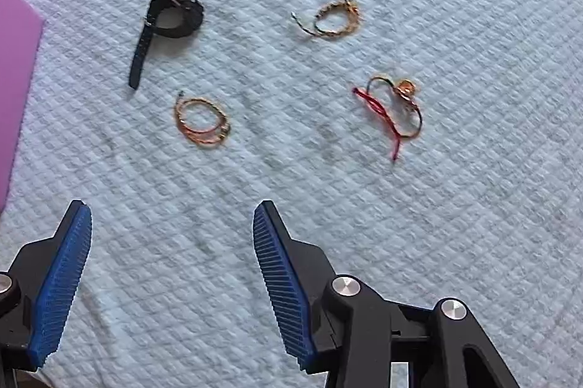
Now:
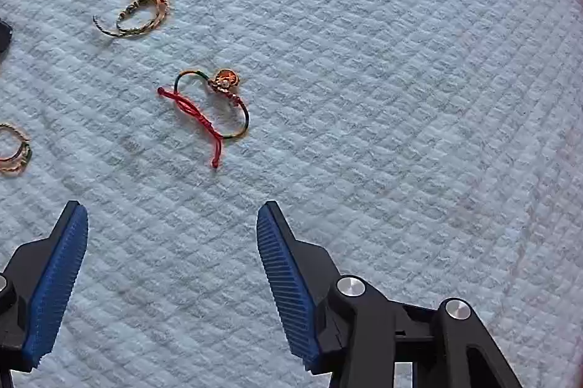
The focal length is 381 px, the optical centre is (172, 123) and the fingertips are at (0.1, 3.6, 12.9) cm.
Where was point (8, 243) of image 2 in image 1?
[199, 209]
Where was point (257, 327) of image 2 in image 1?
[406, 293]
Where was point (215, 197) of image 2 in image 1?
[391, 184]
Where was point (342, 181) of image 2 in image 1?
[479, 182]
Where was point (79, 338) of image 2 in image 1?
[258, 297]
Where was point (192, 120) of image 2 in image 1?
[379, 118]
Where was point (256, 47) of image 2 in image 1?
[427, 64]
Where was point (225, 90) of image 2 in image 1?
[406, 98]
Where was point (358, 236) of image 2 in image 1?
[484, 228]
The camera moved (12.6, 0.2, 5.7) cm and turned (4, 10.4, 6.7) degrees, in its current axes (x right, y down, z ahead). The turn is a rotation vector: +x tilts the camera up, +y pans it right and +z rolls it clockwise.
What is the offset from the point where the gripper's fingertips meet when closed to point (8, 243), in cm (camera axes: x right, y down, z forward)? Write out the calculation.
In image 1: (199, 209)
Lens distortion: too large to triangulate
Estimated depth ~ 32.8 cm
Right of the camera ~ -15.7 cm
Down from the camera ~ 11.5 cm
From the fingertips = (right, down, depth) - fingertips = (-15.7, 11.5, 32.8) - (0.1, 3.6, 12.9) = (-15.8, 7.9, 19.9) cm
Between the fingers? no
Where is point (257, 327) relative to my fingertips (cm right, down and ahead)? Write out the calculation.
In image 1: (406, 293)
Lens distortion: too large to triangulate
Estimated depth ~ 26.4 cm
Right of the camera ~ 6.7 cm
Down from the camera ~ 16.0 cm
From the fingertips = (right, down, depth) - fingertips = (6.7, 16.0, 26.4) - (0.1, 3.6, 12.9) = (6.6, 12.4, 13.5) cm
Between the fingers? no
